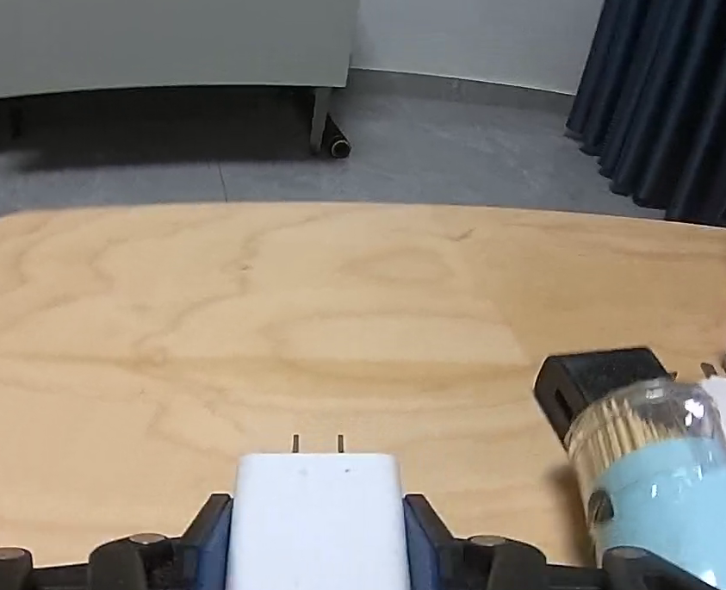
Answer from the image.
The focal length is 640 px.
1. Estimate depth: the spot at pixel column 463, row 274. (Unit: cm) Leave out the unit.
28
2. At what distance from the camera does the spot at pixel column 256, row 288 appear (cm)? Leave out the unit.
25
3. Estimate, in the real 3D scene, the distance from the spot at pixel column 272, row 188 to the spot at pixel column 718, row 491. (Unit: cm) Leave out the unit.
104
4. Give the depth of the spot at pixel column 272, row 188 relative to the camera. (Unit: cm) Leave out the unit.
112
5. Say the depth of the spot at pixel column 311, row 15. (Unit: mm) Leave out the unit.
967
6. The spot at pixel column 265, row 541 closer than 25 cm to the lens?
Yes.
